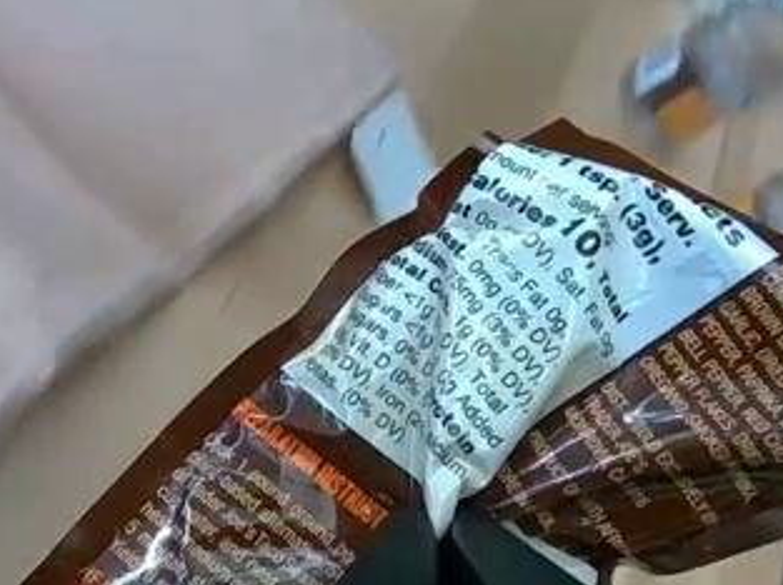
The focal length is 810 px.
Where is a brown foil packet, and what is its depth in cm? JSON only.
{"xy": [576, 358], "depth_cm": 10.7}
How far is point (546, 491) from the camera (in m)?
0.107
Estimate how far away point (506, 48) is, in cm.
29.8
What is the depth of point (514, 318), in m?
0.108
